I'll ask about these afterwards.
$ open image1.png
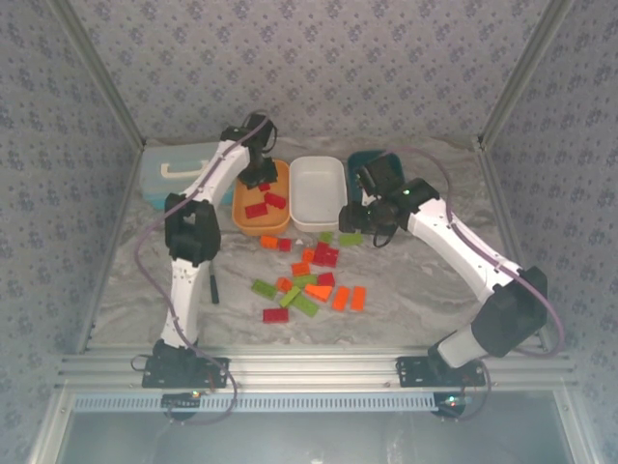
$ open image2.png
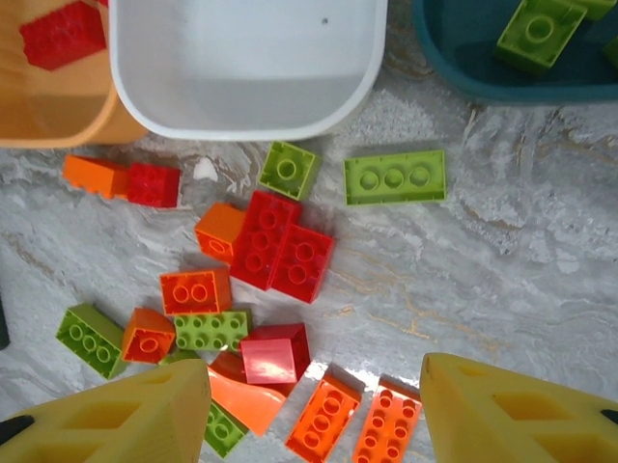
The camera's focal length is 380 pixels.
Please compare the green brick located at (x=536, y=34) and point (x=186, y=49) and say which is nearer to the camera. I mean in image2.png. the green brick located at (x=536, y=34)
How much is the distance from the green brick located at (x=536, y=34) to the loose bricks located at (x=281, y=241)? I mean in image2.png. roughly 7.5 inches
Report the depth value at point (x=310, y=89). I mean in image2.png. roughly 10.2 inches
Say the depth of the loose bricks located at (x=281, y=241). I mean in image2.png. roughly 9.9 inches
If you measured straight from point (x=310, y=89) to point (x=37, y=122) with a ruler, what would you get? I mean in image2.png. roughly 9.7 inches
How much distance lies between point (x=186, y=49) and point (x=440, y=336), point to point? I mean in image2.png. roughly 10.7 inches
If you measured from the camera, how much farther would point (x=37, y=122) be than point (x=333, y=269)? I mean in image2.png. roughly 2.2 inches
